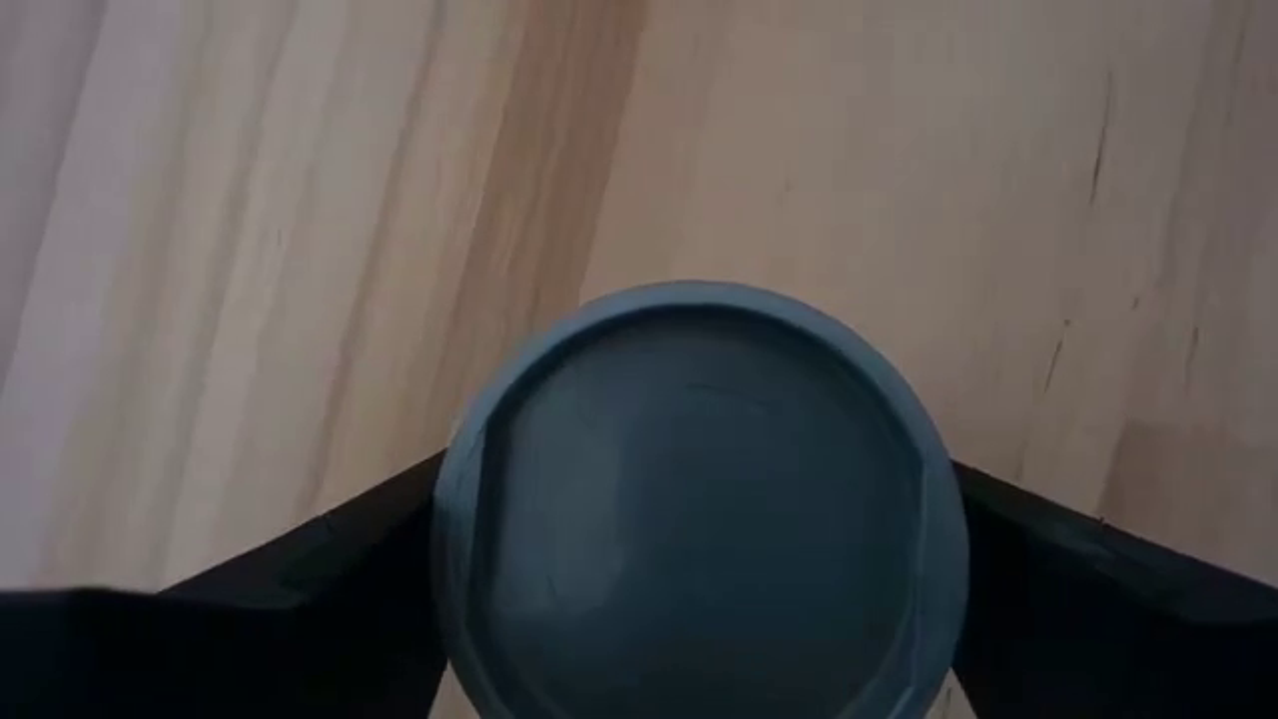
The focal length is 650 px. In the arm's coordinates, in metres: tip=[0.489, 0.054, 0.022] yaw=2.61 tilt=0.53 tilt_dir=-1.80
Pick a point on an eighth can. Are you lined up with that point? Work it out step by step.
Eighth can: pixel (699, 510)
Spot straight below the gripper: (703, 478)
Gap right in the image ≈ 0.002 m
Gap up in the image ≈ -0.003 m
Image right, in the arm's axes = (cos(yaw), sin(yaw)) = (cos(2.61), sin(2.61)) = (-0.862, 0.507)
Image up, in the arm's axes = (-sin(yaw), cos(yaw)) = (-0.507, -0.862)
Move = gap right · image right + gap up · image up = 0.002 · (-0.862, 0.507) + (-0.003) · (-0.507, -0.862) = (0.000, 0.004) m
Target = tip + move = (0.489, 0.054) + (0.000, 0.004) = (0.489, 0.058) m
Distance to move = √(0.000² + 0.004²) = 0.004 m
Lined up (within 0.02 m)? 0.004 < 0.02, so yes
